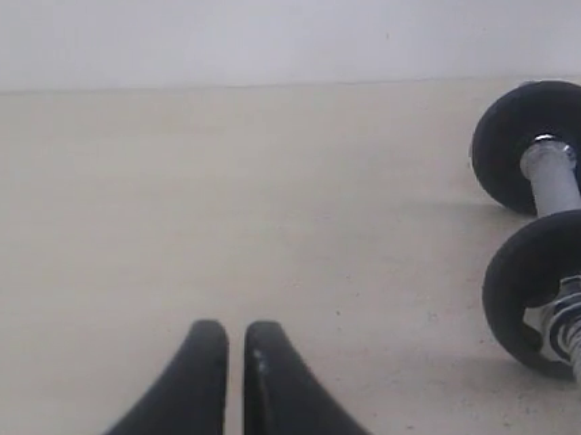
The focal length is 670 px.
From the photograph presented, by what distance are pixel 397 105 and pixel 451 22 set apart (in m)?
0.091

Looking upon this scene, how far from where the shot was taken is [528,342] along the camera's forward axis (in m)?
0.348

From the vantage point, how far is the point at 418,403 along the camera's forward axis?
0.335 meters

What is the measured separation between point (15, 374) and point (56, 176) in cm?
21.7

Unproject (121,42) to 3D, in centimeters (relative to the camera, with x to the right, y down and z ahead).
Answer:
(-16.2, -16.8, 63.2)

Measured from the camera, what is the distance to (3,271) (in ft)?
1.411

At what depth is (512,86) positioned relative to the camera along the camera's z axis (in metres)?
0.649

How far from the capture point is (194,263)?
43.4 cm

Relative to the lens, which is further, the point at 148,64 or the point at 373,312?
the point at 148,64

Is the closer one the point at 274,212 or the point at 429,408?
the point at 429,408

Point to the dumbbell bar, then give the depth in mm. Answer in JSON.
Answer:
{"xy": [574, 259], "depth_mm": 331}

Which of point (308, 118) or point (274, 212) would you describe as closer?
point (274, 212)

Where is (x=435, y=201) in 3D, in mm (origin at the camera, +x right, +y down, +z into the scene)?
(104, -12, 490)

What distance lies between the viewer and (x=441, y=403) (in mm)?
335

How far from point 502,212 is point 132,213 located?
26.3 cm

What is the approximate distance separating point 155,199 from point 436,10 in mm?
320

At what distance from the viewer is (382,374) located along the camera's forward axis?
1.150 ft

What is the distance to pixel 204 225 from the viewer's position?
471mm
